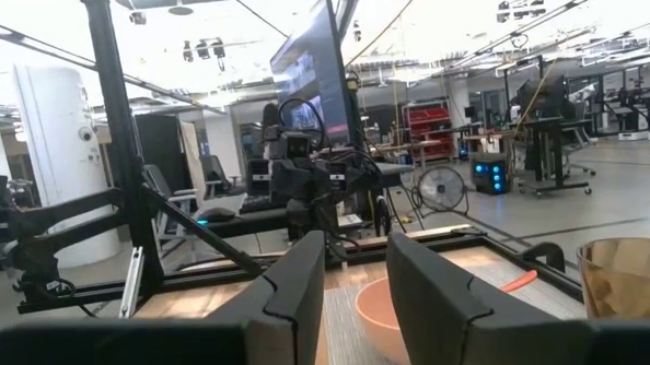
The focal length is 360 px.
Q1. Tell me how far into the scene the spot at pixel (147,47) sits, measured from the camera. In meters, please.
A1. That's 4.338 m.

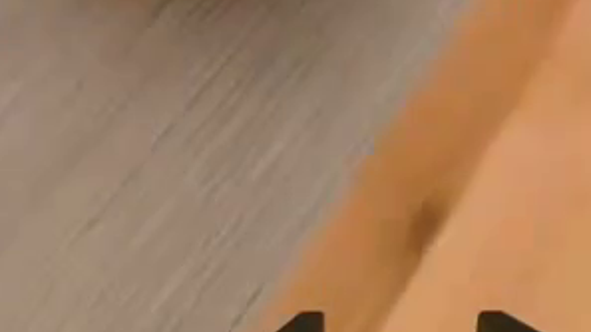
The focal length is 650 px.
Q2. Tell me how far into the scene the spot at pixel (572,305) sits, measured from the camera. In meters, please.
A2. That's 0.225 m.

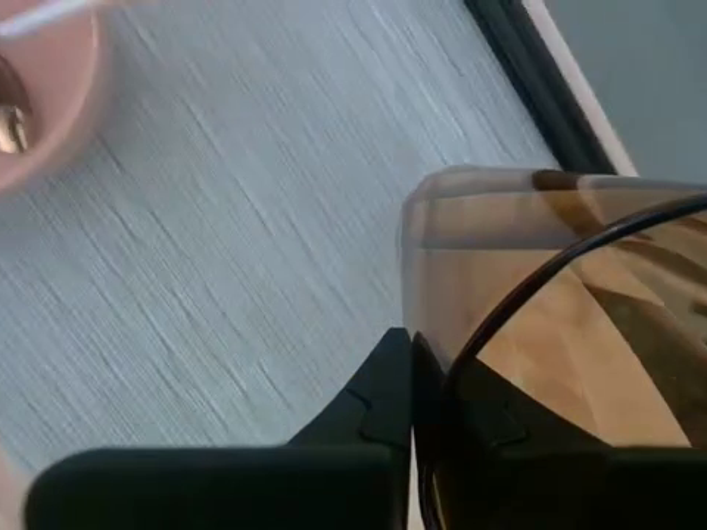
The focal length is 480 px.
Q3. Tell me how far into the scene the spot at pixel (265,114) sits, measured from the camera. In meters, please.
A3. That's 0.329 m.

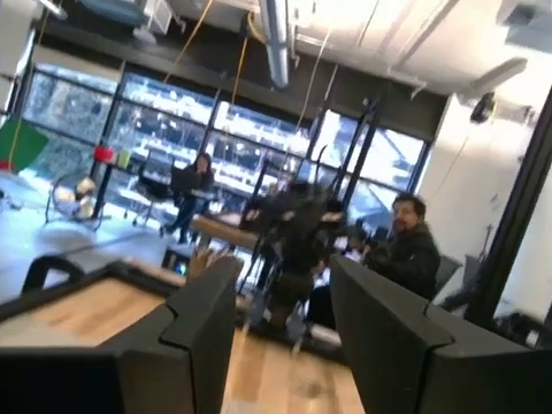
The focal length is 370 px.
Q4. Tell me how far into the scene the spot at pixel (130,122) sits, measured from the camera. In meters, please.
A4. That's 4.653 m.

